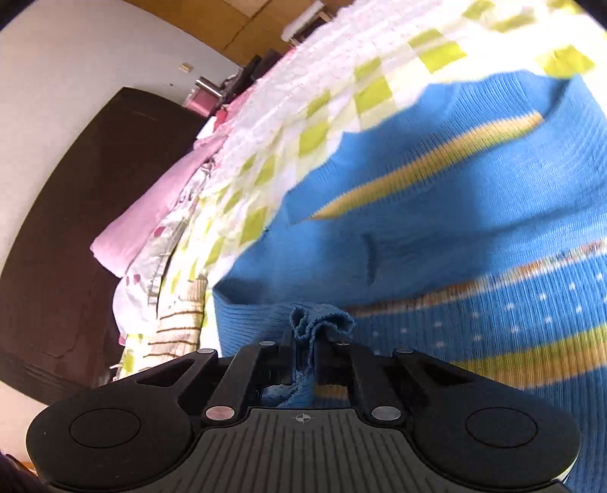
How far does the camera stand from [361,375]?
7.2 cm

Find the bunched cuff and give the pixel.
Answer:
(323,322)

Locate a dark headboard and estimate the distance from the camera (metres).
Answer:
[76,197], 0.878 metres

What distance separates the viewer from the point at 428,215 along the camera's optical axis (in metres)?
0.188

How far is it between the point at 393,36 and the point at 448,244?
0.448 metres

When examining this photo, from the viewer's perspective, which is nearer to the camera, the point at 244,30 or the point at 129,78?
the point at 129,78

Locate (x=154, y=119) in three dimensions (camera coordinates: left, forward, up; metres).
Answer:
(0.778, 1.196, 0.744)

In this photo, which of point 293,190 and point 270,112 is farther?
point 270,112

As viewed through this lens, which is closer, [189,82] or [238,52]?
[189,82]

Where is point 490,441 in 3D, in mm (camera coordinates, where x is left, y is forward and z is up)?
(-39, 41, -38)

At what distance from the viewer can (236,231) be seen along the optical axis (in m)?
0.444

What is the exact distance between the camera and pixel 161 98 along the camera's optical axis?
1237mm

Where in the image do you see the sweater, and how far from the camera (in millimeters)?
(455,212), 171 millimeters

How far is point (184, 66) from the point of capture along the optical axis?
155.5 cm

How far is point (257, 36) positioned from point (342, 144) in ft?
7.165

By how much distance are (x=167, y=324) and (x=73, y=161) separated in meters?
1.047

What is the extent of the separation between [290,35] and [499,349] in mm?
2016

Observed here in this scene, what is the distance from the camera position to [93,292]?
2.780 ft

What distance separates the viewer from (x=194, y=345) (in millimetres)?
408

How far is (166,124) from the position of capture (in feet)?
4.043
